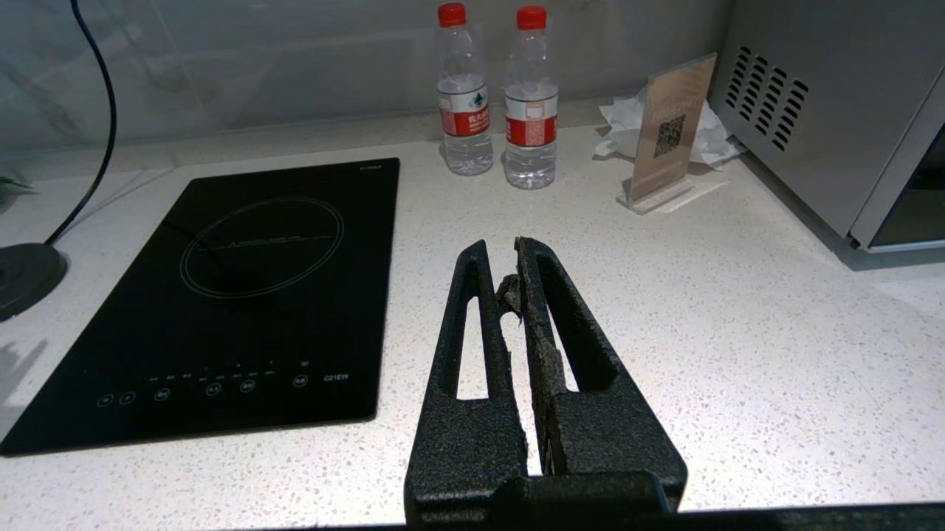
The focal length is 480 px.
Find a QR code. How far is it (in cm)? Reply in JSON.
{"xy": [670, 127], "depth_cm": 53.4}
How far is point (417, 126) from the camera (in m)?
0.741
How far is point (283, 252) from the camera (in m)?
0.556
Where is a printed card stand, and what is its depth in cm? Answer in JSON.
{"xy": [677, 87], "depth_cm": 50.0}
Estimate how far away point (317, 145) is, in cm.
74.0
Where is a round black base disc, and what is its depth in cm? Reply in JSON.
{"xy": [31, 260], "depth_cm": 56.5}
